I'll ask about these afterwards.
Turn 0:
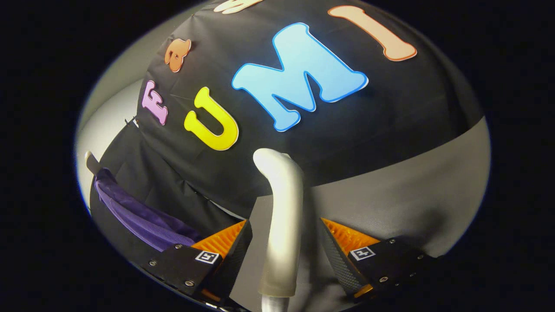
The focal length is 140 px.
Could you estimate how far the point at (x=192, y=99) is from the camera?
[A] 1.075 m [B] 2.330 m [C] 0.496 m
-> [C]
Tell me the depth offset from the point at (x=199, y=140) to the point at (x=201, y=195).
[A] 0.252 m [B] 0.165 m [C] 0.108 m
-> [A]
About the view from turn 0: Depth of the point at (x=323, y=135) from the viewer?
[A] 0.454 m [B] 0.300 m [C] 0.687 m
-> [A]
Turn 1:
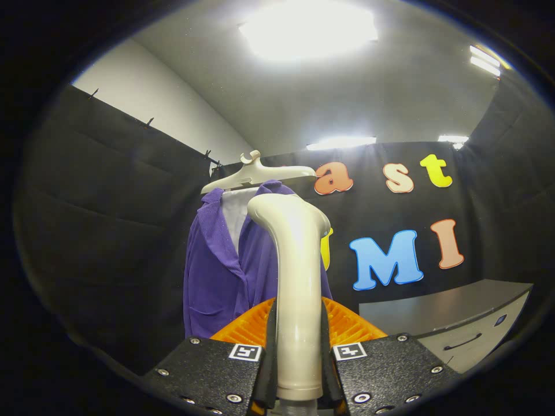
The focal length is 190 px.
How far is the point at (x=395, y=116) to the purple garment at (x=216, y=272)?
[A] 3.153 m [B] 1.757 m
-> [A]
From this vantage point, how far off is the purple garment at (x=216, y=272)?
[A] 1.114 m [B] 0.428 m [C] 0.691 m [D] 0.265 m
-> [B]
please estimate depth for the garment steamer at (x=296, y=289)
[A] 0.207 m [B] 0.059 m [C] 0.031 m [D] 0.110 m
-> [D]
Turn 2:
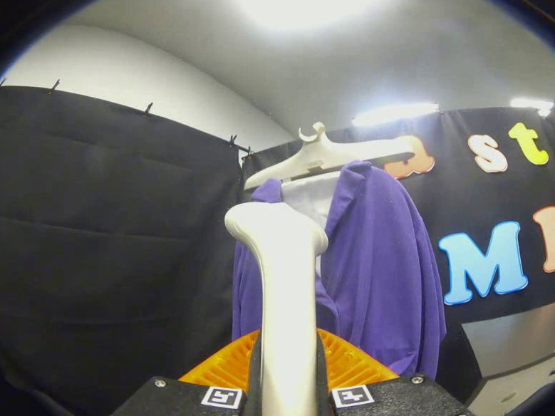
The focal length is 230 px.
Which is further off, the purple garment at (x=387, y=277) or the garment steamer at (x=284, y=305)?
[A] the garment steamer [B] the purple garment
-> [B]
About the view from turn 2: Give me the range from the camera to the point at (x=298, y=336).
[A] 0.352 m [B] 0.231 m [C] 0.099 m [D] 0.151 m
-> [C]
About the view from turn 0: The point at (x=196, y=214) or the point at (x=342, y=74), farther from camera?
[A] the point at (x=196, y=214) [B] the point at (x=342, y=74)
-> [A]
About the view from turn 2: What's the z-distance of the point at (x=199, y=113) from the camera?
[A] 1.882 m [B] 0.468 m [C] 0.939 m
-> [A]
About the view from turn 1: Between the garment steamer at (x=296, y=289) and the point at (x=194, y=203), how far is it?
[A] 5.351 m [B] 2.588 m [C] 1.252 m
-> [C]
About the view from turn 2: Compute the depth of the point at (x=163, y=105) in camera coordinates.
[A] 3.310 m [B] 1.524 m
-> [B]
